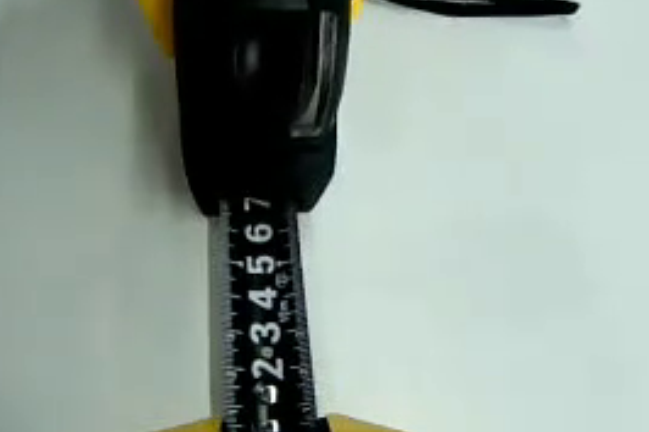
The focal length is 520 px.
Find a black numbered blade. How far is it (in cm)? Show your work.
Position in the image: (267, 369)
Opposite edges: (223, 326), (306, 324)
Size in the image = sqrt((306 - 223)^2 + (326 - 324)^2) = 83 px
Real size ≈ 2.2 cm
Distance from the camera = focal length * real size / size in the image = 520 * 2.2 / 83 = 13.8 cm
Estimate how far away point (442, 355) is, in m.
0.140
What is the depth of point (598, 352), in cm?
14.1
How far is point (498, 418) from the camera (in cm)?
13.0
